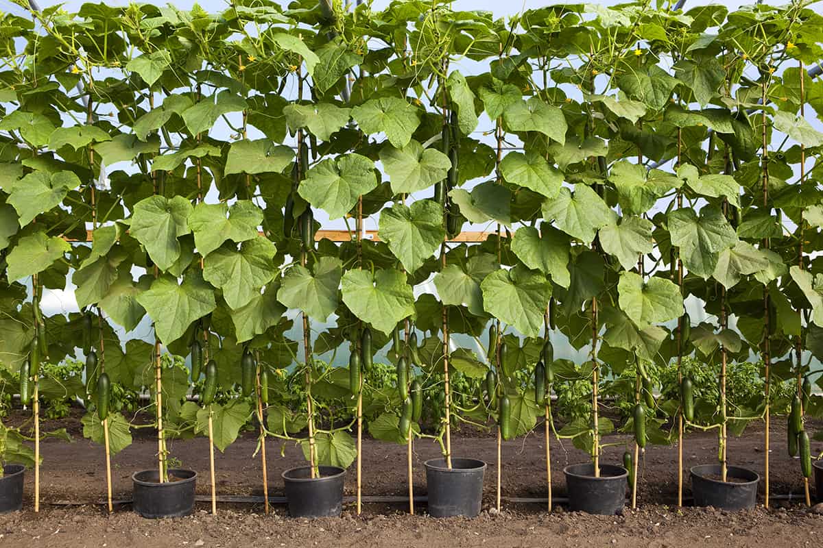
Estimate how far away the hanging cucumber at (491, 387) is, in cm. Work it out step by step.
Opposite edges: (490, 370), (490, 405)
True size ≈ 14.9 cm
Apparent size = 405 - 370 = 35 px
Focal length ≈ 740 px
Depth = focal length · true size / apparent size = 740 · 14.9 / 35 = 315.0 cm
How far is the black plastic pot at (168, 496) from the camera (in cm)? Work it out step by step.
Opposite edges: (132, 492), (195, 492)
True size ≈ 28.2 cm
Apparent size = 195 - 132 = 63 px
Depth = focal length · true size / apparent size = 740 · 28.2 / 63 = 331.2 cm
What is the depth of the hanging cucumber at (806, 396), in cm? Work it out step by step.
Opposite edges: (806, 376), (806, 411)
True size ≈ 16.4 cm
Apparent size = 411 - 376 = 35 px
Depth = focal length · true size / apparent size = 740 · 16.4 / 35 = 346.7 cm
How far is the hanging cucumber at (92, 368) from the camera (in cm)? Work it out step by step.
Opposite edges: (92, 348), (88, 388)
True size ≈ 17.8 cm
Apparent size = √((92 - 88)² + (388 - 348)²) = 40 px
Depth = focal length · true size / apparent size = 740 · 17.8 / 40 = 329.3 cm
